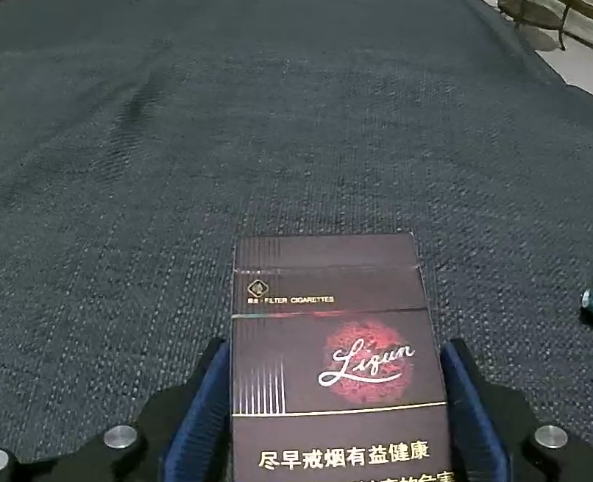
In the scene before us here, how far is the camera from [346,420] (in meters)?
0.101

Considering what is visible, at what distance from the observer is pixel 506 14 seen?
1.502 meters

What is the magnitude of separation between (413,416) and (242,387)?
0.042 meters

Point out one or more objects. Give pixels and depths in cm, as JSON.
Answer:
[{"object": "cigarette pack", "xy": [338, 388], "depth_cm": 10.7}, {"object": "dark tablecloth", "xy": [43, 202], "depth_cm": 17.4}]

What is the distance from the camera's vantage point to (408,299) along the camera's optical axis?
0.407 ft

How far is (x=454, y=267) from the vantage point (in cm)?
15.7

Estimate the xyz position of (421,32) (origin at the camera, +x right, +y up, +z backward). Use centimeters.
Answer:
(9.6, 16.5, -32.3)

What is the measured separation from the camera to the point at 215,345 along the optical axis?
115 mm

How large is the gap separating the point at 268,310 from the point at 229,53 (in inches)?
6.98

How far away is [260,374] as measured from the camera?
110mm

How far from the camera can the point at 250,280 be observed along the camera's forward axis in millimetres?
129

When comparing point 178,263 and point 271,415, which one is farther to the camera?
point 178,263

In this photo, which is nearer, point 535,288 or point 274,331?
point 274,331

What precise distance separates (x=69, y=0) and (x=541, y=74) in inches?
17.47

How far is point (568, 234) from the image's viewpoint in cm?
16.7

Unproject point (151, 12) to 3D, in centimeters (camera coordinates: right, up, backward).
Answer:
(-12.3, 18.4, -32.5)

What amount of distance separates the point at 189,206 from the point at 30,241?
6.9cm

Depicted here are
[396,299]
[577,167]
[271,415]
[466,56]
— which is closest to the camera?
[271,415]
